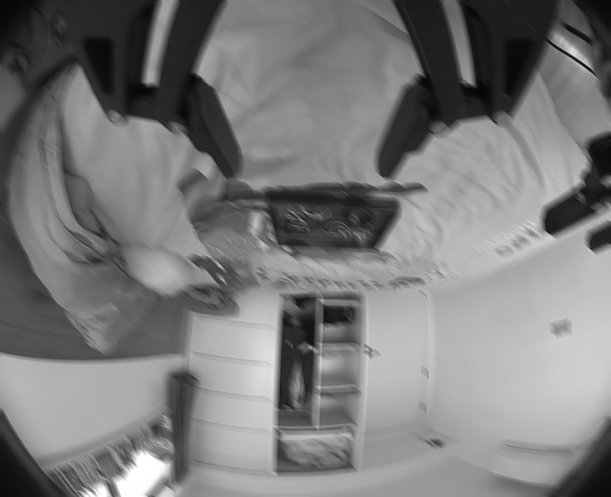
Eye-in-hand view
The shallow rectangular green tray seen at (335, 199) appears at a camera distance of 51.1 centimeters.
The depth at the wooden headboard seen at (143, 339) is 86.0 centimeters.
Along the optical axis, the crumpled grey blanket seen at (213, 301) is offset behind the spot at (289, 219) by 36.0 centimeters.
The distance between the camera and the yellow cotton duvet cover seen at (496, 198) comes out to 44.7 centimeters.
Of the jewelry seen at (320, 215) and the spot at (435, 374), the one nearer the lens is the jewelry seen at (320, 215).
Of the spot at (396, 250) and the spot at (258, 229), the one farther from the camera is the spot at (396, 250).
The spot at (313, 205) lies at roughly 50.4 centimeters from the camera.
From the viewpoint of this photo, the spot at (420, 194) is 49.0 centimeters away.
